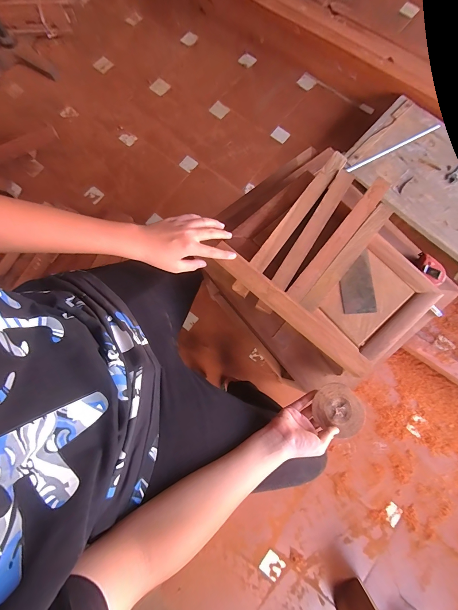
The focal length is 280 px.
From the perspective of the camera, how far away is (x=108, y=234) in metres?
0.412

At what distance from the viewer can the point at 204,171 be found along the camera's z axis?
1260 mm

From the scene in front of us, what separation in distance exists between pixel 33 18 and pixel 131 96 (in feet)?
1.840

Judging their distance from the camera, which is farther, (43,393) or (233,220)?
(233,220)

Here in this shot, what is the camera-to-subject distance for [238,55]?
1.405 meters

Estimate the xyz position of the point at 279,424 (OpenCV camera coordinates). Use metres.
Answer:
(0.083, 0.195, 0.455)

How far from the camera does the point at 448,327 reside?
1.095 m

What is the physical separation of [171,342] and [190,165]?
104.0 centimetres

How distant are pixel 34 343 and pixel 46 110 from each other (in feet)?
4.935

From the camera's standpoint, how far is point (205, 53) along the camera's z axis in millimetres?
1432

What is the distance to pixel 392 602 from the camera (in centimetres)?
92.0

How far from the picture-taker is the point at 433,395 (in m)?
1.044

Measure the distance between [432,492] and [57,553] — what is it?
48.46 inches

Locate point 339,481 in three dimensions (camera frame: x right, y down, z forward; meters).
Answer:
(0.388, 0.621, 0.985)

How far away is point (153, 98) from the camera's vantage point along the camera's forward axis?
1360 millimetres

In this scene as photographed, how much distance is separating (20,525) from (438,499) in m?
1.269

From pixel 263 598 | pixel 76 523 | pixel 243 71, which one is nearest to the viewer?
pixel 76 523

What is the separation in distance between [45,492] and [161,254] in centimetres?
32.7

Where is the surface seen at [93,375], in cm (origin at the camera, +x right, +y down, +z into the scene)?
(-14.5, 7.5, 29.9)

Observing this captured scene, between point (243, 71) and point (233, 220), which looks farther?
point (243, 71)

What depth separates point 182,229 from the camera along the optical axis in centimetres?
46.0

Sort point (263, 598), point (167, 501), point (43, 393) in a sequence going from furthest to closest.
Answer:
point (263, 598)
point (167, 501)
point (43, 393)

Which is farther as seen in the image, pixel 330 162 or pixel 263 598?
pixel 263 598
